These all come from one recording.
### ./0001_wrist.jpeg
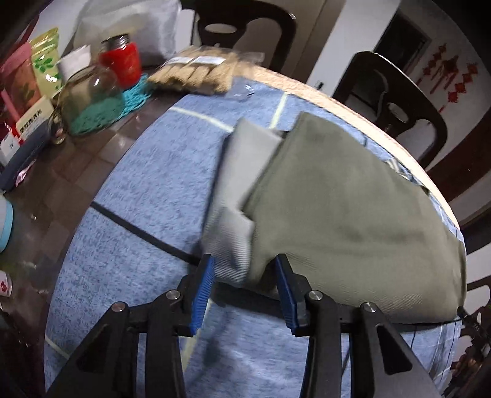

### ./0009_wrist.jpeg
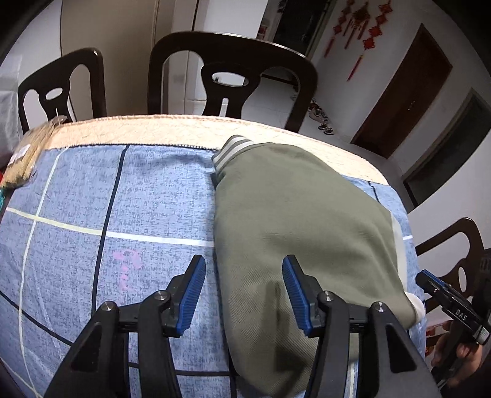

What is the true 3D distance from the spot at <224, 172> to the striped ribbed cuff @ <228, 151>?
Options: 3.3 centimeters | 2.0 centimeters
3.3 centimeters

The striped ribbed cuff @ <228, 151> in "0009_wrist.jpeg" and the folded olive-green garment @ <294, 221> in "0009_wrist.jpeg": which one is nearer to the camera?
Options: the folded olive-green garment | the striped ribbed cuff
the folded olive-green garment

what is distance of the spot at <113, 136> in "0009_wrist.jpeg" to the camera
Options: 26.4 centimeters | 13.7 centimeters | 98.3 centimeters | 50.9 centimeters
26.4 centimeters

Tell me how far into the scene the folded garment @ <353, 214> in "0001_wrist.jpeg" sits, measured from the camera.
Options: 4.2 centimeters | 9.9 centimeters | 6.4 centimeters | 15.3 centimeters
15.3 centimeters

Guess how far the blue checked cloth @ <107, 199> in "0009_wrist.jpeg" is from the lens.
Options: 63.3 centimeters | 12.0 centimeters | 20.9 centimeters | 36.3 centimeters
20.9 centimeters

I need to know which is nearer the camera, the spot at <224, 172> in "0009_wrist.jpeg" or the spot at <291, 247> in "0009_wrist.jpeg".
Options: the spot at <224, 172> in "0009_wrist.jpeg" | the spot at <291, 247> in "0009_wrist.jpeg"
the spot at <291, 247> in "0009_wrist.jpeg"

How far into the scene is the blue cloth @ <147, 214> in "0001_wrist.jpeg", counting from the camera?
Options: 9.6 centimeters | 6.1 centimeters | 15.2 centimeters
15.2 centimeters

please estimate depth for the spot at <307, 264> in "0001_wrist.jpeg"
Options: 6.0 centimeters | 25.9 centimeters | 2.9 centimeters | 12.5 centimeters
12.5 centimeters

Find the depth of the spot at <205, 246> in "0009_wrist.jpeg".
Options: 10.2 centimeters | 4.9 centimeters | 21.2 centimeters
21.2 centimeters

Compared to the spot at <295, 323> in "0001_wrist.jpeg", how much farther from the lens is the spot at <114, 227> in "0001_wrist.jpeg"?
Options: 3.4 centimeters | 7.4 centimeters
7.4 centimeters

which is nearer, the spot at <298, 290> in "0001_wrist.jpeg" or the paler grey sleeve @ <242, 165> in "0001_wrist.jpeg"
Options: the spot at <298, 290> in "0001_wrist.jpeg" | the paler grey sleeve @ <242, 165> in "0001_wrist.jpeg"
the spot at <298, 290> in "0001_wrist.jpeg"

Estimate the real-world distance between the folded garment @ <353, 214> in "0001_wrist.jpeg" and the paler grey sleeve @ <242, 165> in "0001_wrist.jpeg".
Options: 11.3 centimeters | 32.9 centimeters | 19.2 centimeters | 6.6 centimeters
11.3 centimeters

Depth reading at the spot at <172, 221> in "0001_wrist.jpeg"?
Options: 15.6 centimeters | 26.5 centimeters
15.6 centimeters

